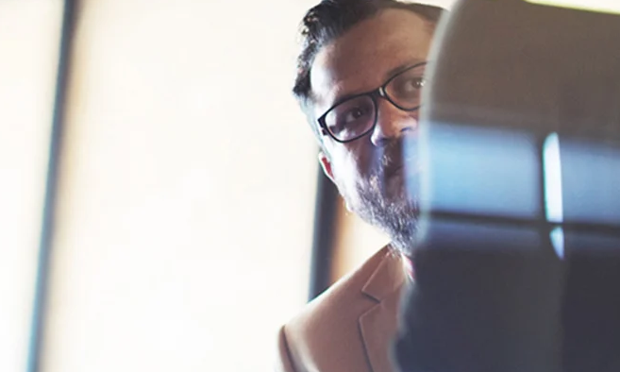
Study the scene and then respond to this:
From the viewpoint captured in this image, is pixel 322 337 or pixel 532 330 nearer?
pixel 532 330

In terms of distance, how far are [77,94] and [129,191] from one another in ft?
0.44

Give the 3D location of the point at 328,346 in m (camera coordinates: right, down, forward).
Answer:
(0.02, 0.20, 1.74)

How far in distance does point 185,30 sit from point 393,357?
0.48m

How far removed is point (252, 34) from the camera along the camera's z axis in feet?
5.95

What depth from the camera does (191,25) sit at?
178 cm

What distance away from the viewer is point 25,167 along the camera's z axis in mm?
1649

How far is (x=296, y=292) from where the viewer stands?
176cm

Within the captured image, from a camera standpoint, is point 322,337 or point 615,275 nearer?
point 615,275

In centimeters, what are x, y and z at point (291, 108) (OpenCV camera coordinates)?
(-2, -10, 181)

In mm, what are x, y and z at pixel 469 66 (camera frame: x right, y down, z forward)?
(174, -131, 1559)

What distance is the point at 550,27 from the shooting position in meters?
1.52

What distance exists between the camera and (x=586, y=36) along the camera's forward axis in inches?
59.8

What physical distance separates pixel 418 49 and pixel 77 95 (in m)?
0.43

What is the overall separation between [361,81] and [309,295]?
279mm

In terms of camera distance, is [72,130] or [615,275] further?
[72,130]

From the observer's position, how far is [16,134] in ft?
5.39

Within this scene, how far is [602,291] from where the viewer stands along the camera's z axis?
1422 mm

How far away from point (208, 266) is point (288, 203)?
14 cm

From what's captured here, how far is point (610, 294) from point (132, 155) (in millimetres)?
608

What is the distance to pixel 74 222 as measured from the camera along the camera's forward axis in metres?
1.66
